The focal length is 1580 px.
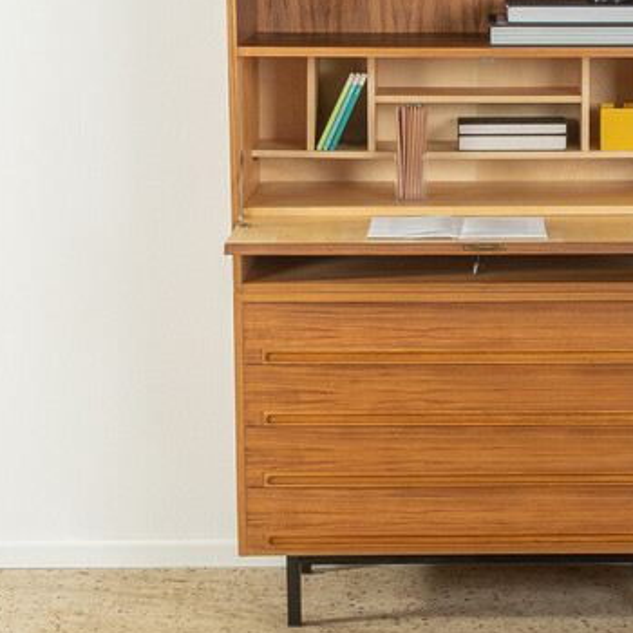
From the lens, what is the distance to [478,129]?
3947mm

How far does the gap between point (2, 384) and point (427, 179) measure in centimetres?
125

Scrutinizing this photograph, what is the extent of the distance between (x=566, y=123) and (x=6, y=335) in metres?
1.58

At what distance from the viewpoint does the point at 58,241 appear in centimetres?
424

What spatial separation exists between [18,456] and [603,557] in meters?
1.59

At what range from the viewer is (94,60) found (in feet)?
13.5

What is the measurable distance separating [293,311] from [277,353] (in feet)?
0.35

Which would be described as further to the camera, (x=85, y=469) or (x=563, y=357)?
(x=85, y=469)

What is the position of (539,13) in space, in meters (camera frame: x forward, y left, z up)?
(3.72, -0.53, 0.72)

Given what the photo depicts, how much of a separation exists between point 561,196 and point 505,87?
0.31m

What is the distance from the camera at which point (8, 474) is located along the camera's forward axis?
14.4 ft

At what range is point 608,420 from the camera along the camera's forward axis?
12.2ft

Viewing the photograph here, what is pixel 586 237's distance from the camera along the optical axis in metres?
3.63

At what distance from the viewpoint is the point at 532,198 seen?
3982mm

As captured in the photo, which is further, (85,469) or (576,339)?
(85,469)

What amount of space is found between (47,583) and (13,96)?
127cm

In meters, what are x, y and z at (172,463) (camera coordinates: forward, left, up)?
(4.35, 0.38, -0.39)

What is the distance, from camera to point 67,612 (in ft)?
13.5

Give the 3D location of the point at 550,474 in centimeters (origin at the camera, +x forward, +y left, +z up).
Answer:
(376, -55, -37)

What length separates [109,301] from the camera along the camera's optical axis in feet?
14.0
